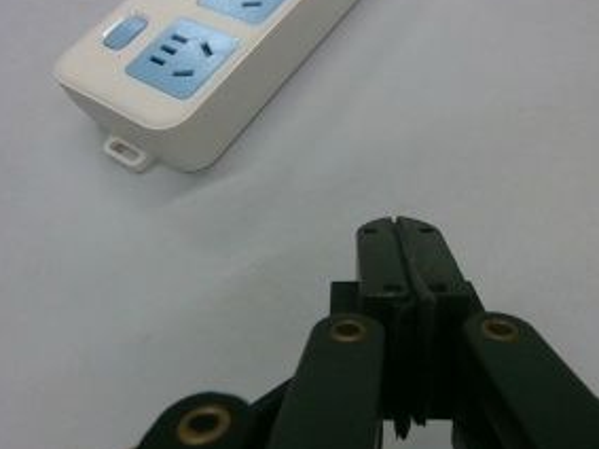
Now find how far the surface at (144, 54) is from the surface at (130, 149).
39 mm
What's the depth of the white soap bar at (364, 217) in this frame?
I can't spot any white soap bar.
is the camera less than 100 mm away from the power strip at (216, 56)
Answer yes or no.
no
